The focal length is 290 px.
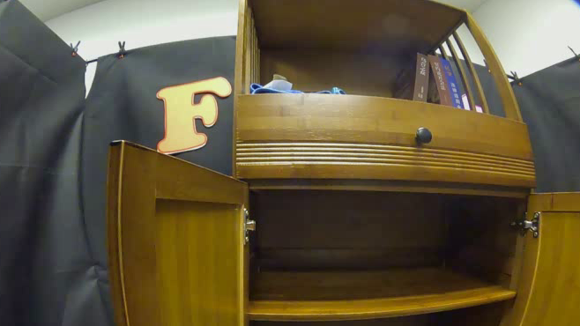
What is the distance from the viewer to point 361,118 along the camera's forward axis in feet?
1.461

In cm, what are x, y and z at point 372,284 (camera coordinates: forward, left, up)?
(52.9, -18.4, -28.0)

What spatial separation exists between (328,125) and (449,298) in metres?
0.407

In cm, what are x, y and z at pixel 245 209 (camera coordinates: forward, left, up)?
(41.2, 6.6, -7.8)

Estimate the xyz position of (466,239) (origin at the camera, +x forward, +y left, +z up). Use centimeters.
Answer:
(62.8, -48.3, -19.7)

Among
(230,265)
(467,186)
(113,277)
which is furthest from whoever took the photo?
(467,186)

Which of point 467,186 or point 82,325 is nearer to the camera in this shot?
point 467,186

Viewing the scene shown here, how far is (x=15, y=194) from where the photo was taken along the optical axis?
1.862 feet

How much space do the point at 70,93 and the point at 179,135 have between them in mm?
543

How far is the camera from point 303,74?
2.830 ft

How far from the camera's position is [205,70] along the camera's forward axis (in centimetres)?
107.4

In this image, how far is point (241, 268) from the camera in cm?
37.4

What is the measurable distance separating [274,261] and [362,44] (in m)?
0.824

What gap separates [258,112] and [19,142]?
0.841 meters

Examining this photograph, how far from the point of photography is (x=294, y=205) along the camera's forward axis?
72.2cm

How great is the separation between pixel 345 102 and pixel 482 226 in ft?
1.591

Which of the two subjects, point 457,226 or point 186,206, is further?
point 457,226

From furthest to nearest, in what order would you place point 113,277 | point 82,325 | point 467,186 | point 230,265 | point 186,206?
point 82,325
point 467,186
point 230,265
point 186,206
point 113,277

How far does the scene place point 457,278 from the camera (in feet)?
1.743

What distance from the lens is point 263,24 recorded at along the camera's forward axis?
75.4 centimetres

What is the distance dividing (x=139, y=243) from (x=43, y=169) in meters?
0.939

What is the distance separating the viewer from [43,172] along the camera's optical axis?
70.4cm
